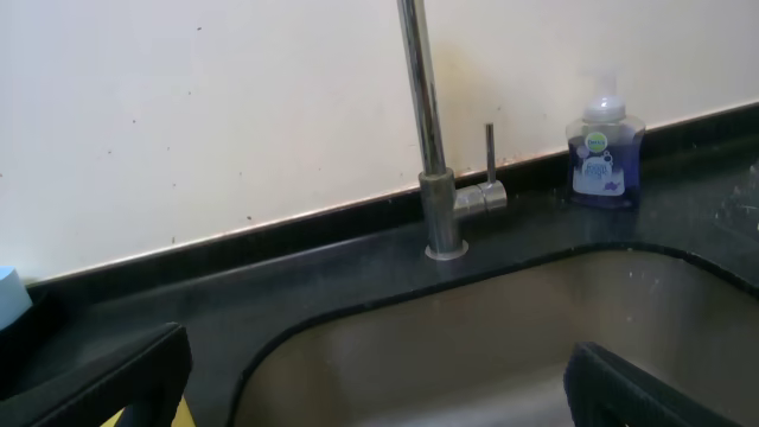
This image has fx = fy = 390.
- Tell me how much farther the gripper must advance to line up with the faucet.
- 30.9 centimetres
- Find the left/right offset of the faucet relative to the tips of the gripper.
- Right by 7.5 centimetres
